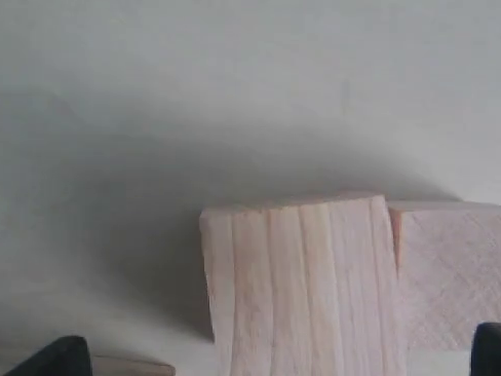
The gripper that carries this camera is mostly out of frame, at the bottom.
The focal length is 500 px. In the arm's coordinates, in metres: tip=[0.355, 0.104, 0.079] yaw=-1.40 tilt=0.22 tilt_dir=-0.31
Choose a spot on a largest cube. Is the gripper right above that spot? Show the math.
Largest cube: at (300, 272)
Where the gripper would land: (263, 316)
Offset right in the picture ≈ 0.010 m
Offset up in the picture ≈ 0.013 m
Picture right, in the arm's axes = (cos(yaw), sin(yaw)) = (cos(-1.40), sin(-1.40)) = (0.170, -0.985)
Picture up, in the arm's axes = (-sin(yaw), cos(yaw)) = (0.985, 0.170)
Move = offset right × picture right + offset up × picture up = 0.010 × (0.170, -0.985) + 0.013 × (0.985, 0.170) = (0.015, -0.008) m
Goal = tip + move = (0.355, 0.104) + (0.015, -0.008) = (0.370, 0.096) m
Length of the move = √(0.015² + (-0.008)²) = 0.017 m
Lined up (within 0.02 m)? 0.017 < 0.02, so yes
